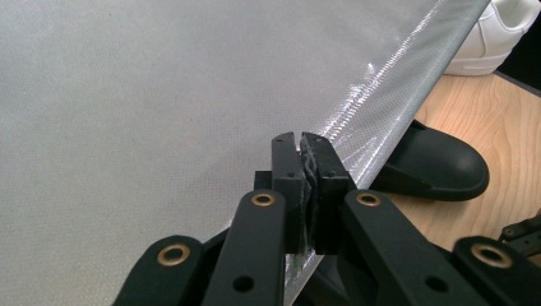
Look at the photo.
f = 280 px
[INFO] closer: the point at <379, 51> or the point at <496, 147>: point at <379, 51>
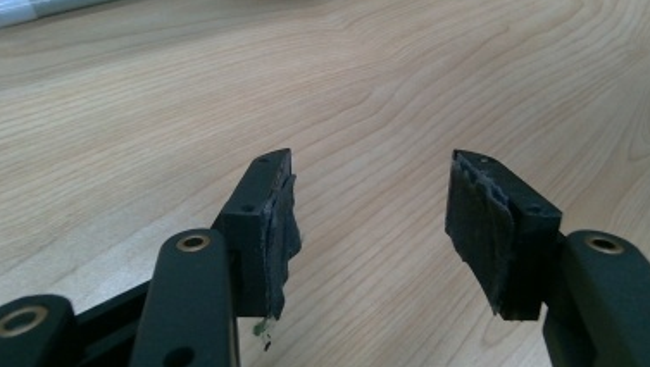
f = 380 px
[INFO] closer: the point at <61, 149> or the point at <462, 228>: point at <462, 228>
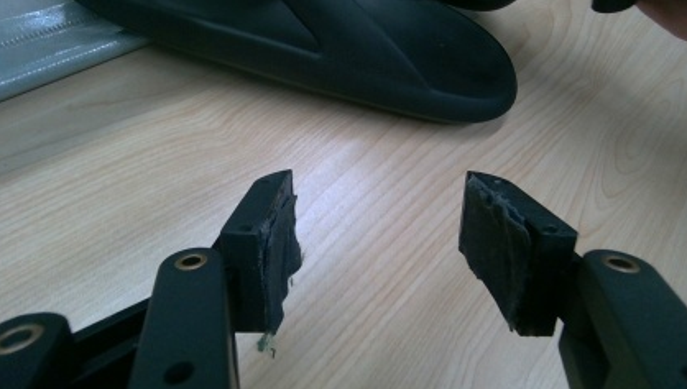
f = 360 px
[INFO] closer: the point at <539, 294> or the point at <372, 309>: point at <539, 294>
